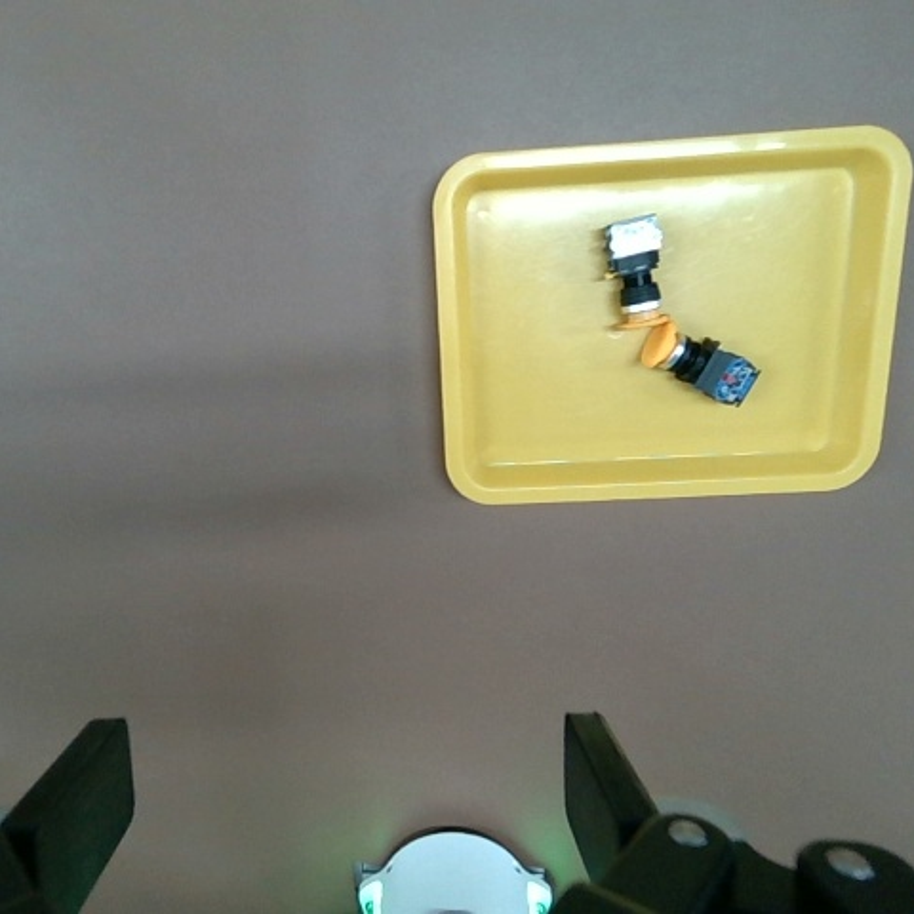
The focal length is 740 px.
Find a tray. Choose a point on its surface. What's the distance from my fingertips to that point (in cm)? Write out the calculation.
Where the fingertips would meet: pixel (348, 728), depth ≈ 16.4 cm
Tray: pixel (783, 223), depth ≈ 54.4 cm
Forward = object depth - fingertip depth = 54.4 - 16.4 = 38.0 cm
Right of the fingertips ≈ 29.9 cm
Down from the fingertips ≈ -23.6 cm
Distance = √(forward² + right² + down²) = √(38.0² + 29.9² + (-23.6)²) = 53.8 cm
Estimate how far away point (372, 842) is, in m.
0.721
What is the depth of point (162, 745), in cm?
70.4
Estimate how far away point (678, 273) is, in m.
0.559
